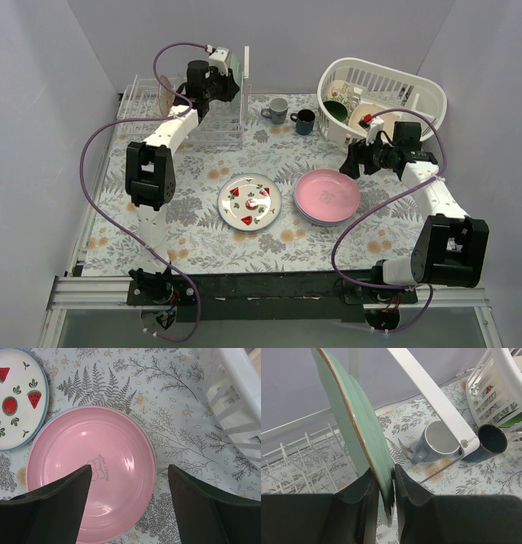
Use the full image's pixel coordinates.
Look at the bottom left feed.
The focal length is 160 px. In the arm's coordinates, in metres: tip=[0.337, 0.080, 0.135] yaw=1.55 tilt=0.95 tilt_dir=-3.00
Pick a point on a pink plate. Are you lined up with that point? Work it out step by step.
Pink plate: at (93, 483)
Going straight down, the gripper lands at: (142, 464)
Offset right in the picture: about -0.078 m
Offset up in the picture: about -0.031 m
Picture right, in the arm's axes = (cos(yaw), sin(yaw)) = (cos(1.55), sin(1.55)) = (0.021, 1.000)
Picture up, in the arm's axes = (-sin(yaw), cos(yaw)) = (-1.000, 0.021)
Move = offset right * picture right + offset up * picture up = -0.078 * (0.021, 1.000) + (-0.031) * (-1.000, 0.021) = (0.029, -0.079) m
Target = tip + move = (0.337, 0.080) + (0.029, -0.079) = (0.366, 0.001) m
Distance to move = sqrt(0.029^2 + (-0.079)^2) = 0.084 m
Lined up (within 0.02 m)? 0.084 >= 0.02, so no
